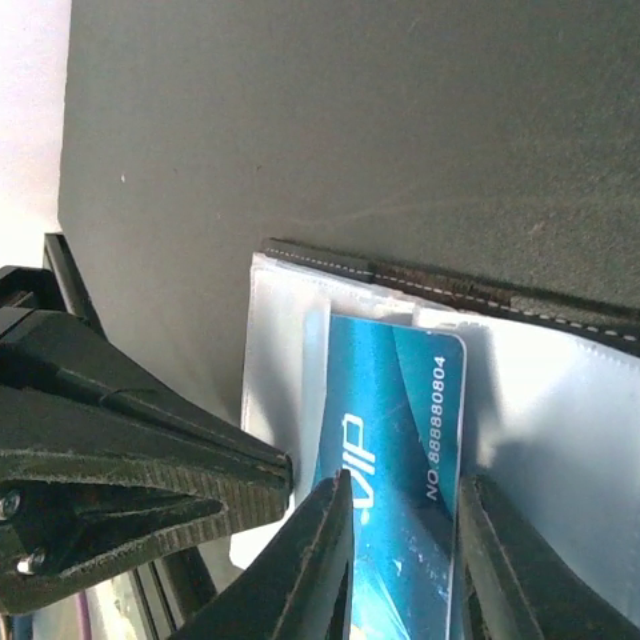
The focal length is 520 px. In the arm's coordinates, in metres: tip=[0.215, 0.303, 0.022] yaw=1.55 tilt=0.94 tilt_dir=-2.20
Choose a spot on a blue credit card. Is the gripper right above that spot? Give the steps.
Blue credit card: pixel (394, 400)
Going straight down, the gripper lands at: (418, 499)
Offset right in the picture ≈ -0.006 m
Offset up in the picture ≈ 0.018 m
Picture right, in the arm's axes = (cos(yaw), sin(yaw)) = (cos(1.55), sin(1.55)) = (0.021, 1.000)
Picture up, in the arm's axes = (-sin(yaw), cos(yaw)) = (-1.000, 0.021)
Move = offset right × picture right + offset up × picture up = -0.006 × (0.021, 1.000) + 0.018 × (-1.000, 0.021) = (-0.018, -0.006) m
New position = tip + move = (0.215, 0.303) + (-0.018, -0.006) = (0.197, 0.297) m
Distance to move = √((-0.018)² + (-0.006)²) = 0.019 m
Lined up (within 0.02 m)? 0.019 < 0.02, so yes
